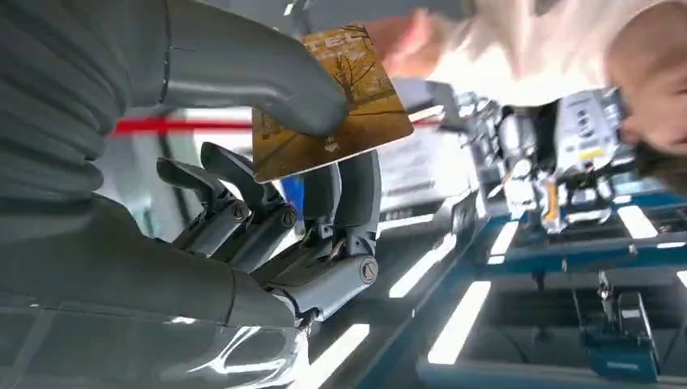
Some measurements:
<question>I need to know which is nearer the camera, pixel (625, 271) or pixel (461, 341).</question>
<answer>pixel (461, 341)</answer>
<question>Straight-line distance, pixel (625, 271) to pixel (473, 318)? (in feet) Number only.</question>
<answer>5.3</answer>
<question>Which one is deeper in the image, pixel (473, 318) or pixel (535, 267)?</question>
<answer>pixel (535, 267)</answer>
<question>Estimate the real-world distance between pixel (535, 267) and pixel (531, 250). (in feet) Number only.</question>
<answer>0.7</answer>
